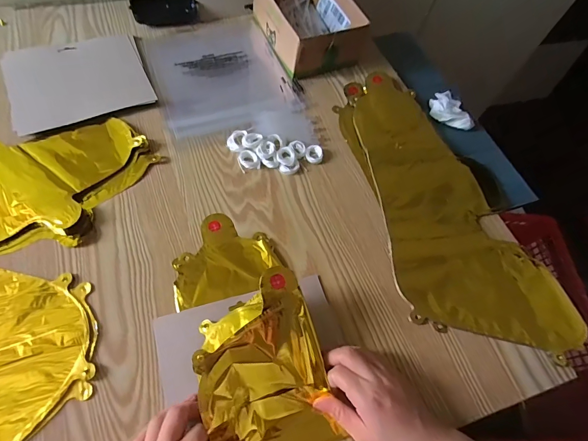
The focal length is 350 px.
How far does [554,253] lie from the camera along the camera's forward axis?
86.7 cm

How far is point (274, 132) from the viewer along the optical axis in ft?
1.689

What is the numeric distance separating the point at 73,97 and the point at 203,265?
1.123 ft

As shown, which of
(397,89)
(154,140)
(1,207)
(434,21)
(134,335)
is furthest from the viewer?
(434,21)

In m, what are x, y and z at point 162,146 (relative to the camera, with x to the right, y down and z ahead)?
(-0.189, -0.105, 0.485)

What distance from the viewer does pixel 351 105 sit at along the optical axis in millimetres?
572

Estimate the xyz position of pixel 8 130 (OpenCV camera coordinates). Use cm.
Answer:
(-39.9, -12.6, 45.7)

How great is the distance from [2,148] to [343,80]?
0.521 meters

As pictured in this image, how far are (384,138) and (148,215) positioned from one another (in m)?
0.356

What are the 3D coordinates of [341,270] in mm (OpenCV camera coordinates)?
(56, 62, 428)

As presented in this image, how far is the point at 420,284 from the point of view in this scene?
1.429 feet

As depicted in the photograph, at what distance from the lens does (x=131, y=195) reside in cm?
44.1

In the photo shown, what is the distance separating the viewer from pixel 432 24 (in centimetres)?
126.6

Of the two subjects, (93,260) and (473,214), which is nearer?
(93,260)

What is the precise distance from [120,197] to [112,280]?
0.375ft

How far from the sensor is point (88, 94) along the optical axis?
0.511 m

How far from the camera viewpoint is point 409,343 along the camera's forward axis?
39.7cm

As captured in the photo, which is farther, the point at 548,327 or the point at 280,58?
the point at 280,58

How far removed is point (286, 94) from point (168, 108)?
0.187m

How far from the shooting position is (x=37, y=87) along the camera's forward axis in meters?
0.498

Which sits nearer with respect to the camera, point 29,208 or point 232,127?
point 29,208

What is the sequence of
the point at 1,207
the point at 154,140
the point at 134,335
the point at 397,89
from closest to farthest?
1. the point at 134,335
2. the point at 1,207
3. the point at 154,140
4. the point at 397,89

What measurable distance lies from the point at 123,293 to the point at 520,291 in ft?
1.563
